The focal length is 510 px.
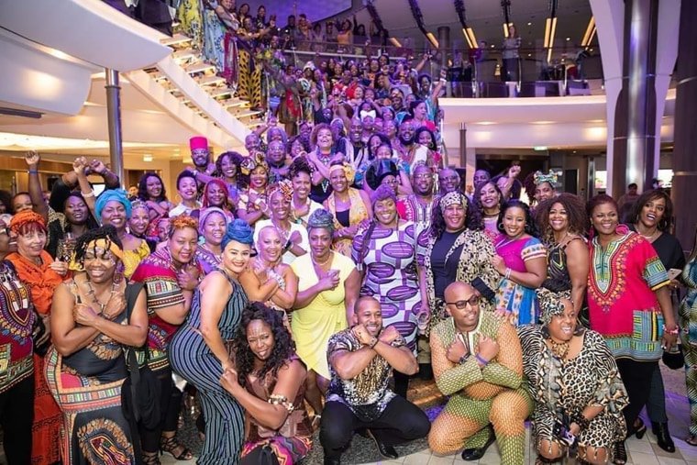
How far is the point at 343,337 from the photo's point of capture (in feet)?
10.5

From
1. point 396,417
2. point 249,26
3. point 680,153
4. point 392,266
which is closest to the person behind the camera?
point 396,417

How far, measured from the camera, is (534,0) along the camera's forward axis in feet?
66.0

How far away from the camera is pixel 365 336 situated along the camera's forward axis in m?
3.09

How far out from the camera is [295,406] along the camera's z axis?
306 cm

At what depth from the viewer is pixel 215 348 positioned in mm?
2768

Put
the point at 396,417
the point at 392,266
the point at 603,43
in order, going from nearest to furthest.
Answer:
the point at 396,417 < the point at 392,266 < the point at 603,43

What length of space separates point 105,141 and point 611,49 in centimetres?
1120

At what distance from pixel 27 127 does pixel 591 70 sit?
15.9 metres

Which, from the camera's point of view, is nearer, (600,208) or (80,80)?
(600,208)

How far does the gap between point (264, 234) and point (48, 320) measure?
1.44 m

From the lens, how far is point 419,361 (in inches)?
191

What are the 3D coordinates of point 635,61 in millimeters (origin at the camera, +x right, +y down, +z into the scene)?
(4999, -2976, 8844)

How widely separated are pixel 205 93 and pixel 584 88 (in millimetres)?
12059

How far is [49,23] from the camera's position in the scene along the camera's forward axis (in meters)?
5.87

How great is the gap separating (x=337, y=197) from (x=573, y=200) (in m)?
2.13

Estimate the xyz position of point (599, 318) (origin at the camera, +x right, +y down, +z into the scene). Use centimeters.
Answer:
(172, 59, 349)

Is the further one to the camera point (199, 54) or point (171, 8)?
point (199, 54)

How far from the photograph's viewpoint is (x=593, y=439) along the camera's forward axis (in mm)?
3006

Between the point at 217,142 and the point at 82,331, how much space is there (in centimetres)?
1079

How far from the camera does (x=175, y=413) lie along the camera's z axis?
348 cm

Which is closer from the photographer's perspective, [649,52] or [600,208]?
[600,208]

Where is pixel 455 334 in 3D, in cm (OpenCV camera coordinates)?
(68, 65, 323)
